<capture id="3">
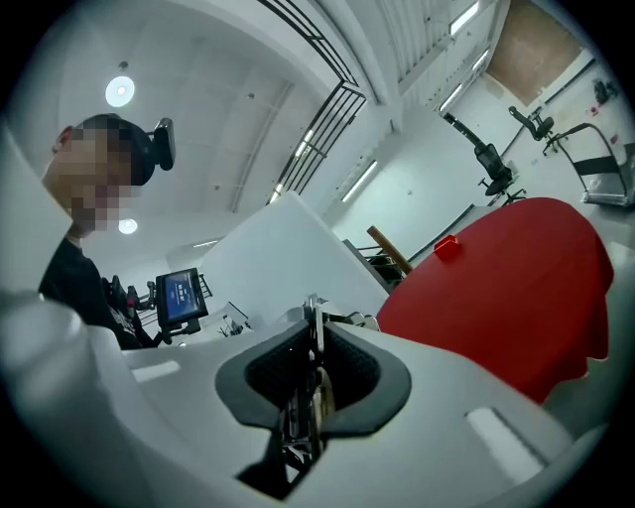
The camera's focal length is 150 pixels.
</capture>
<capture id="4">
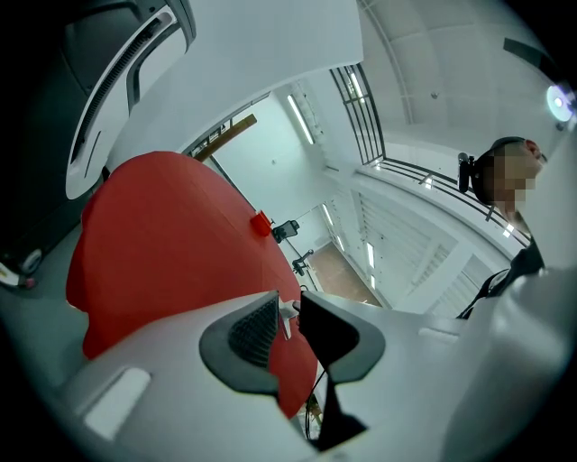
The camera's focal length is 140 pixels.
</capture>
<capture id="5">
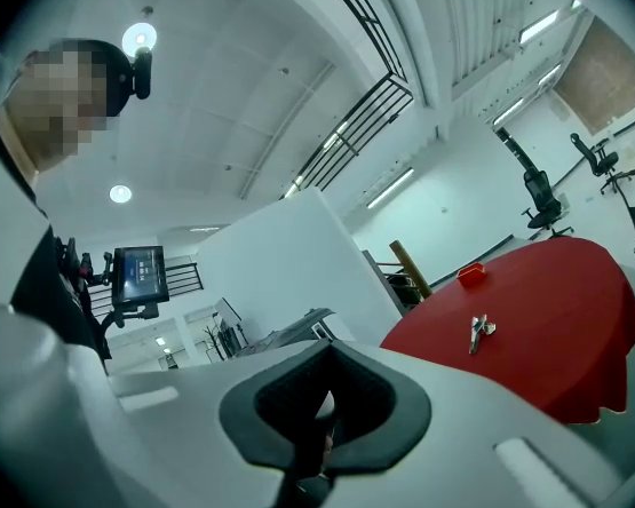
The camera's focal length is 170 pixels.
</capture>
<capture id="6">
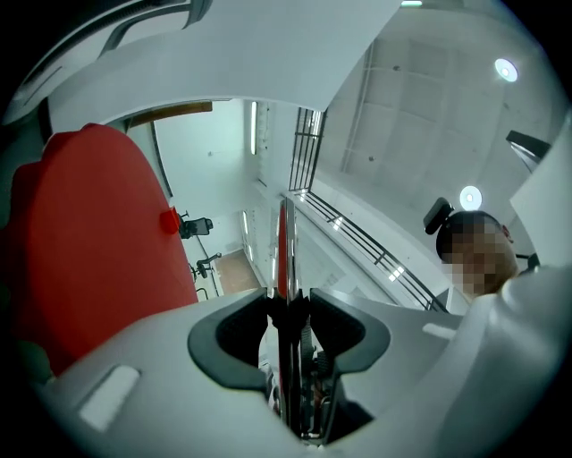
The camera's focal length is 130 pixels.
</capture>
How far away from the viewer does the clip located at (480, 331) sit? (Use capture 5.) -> The clip located at (480, 331) sits about 0.38 m away.
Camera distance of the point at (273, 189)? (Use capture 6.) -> Somewhere near 3.12 m.
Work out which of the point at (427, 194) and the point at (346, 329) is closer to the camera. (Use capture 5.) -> It's the point at (346, 329).
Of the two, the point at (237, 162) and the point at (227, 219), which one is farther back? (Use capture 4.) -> The point at (237, 162) is further away.
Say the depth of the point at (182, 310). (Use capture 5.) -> Depth: 3.64 m.
